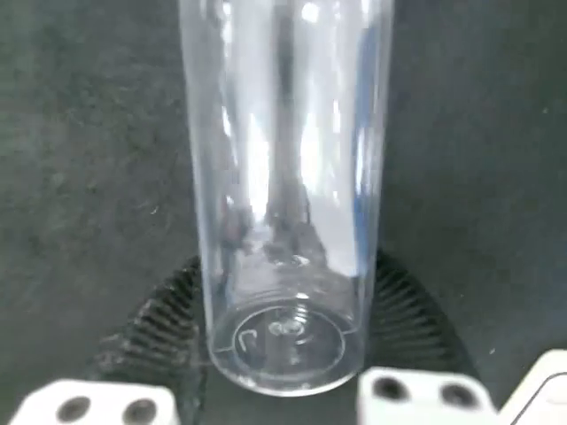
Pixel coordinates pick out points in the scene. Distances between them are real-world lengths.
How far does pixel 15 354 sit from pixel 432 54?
165 millimetres

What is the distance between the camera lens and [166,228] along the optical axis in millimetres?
124

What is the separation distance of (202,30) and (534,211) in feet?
0.370

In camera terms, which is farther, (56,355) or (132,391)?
(56,355)

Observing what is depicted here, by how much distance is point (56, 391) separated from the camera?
0.252 ft

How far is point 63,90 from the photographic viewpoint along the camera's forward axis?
106 mm

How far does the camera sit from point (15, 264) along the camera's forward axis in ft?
0.414

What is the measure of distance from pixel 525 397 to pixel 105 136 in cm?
18.0

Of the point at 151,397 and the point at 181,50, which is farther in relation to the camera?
the point at 181,50

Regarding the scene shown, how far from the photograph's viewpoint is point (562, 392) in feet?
0.520

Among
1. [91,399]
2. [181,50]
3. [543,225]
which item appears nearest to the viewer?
[91,399]

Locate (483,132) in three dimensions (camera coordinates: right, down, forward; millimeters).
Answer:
(59, -22, 117)

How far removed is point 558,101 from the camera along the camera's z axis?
0.376 ft

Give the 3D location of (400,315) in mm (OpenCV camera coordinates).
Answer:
(30, 26, 99)

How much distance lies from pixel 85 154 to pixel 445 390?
0.106 m

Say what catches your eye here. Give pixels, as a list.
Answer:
- bottle [283,159]

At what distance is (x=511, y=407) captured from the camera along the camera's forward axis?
0.161m

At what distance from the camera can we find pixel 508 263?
0.443ft
